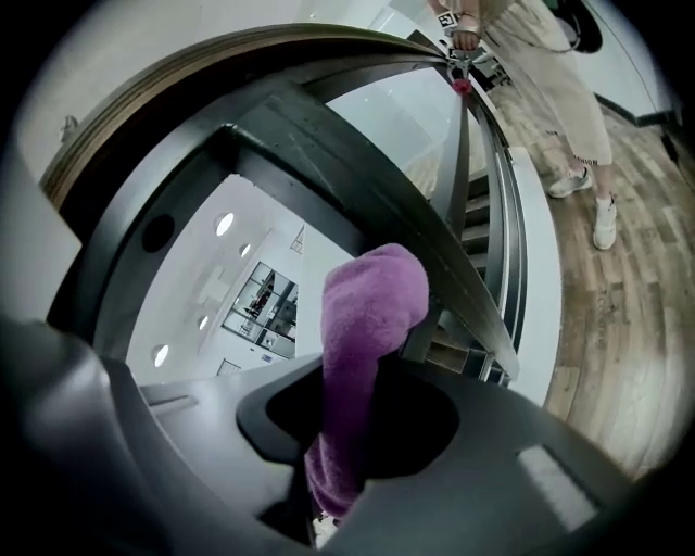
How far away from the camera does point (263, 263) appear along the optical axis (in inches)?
259.41

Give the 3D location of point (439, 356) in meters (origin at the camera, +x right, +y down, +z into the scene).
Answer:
(1.008, 1.004, 1.679)

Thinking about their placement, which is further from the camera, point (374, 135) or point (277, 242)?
point (277, 242)

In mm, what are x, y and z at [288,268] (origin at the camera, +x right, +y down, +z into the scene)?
(-2888, -122, 6987)

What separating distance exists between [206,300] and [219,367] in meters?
2.784

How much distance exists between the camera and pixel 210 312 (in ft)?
15.928

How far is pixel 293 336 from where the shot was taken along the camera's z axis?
705.2 cm

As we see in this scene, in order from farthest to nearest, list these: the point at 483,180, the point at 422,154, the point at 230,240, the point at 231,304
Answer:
the point at 231,304
the point at 230,240
the point at 422,154
the point at 483,180

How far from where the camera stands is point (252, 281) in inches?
253.95

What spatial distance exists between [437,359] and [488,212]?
171.3 cm

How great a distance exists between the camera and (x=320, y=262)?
5.311ft

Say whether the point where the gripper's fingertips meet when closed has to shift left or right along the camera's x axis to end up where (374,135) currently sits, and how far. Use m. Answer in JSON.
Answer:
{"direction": "right", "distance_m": 0.450}

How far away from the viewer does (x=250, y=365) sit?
18.944 feet

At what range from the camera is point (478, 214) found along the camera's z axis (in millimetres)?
1381

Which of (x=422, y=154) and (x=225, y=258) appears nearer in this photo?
(x=422, y=154)

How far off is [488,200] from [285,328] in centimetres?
788.7

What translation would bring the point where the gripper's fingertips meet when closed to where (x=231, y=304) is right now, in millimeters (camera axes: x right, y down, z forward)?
(-5078, 1334, 5782)

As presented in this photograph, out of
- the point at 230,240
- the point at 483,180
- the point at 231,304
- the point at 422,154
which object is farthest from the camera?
the point at 231,304

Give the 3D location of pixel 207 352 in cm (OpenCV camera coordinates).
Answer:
(-593.3, 330.3, 499.5)

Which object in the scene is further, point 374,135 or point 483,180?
point 374,135

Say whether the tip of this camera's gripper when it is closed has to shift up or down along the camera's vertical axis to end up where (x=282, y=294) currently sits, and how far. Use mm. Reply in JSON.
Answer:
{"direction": "down", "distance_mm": 996}

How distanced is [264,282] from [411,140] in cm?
717.2

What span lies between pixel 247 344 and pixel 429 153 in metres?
8.798

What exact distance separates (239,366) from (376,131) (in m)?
9.168

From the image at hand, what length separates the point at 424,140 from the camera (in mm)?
2610

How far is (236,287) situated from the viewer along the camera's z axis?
5985mm

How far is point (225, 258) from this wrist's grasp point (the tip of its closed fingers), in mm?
6849
